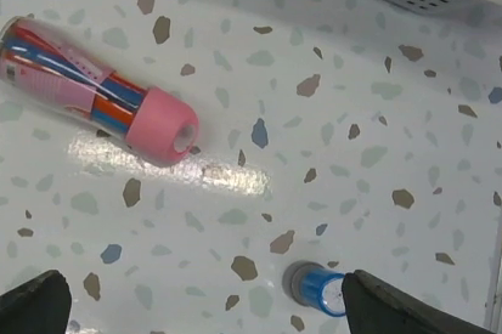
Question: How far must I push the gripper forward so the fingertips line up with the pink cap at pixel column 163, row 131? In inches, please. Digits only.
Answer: 6.0

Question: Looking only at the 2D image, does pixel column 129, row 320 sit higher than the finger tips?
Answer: no

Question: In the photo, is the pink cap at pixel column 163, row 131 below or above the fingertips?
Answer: above

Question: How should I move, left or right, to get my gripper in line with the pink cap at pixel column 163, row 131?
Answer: left

